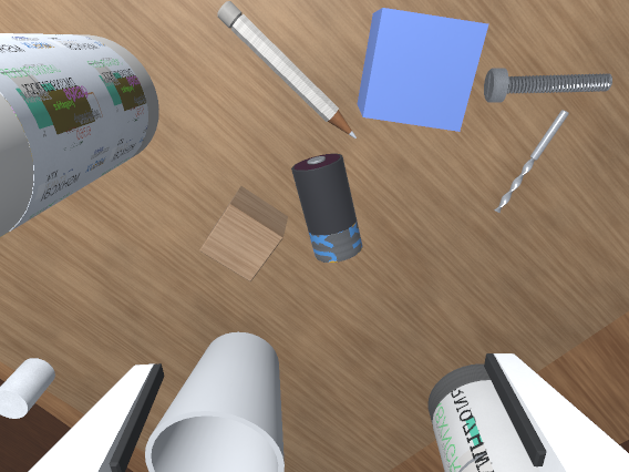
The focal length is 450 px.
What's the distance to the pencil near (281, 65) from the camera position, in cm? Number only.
20.8
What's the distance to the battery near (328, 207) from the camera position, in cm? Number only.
21.7
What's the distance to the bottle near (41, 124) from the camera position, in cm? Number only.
13.4
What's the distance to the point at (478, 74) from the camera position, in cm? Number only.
21.5
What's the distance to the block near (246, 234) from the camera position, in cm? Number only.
21.9
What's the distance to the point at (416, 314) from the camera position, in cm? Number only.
27.0
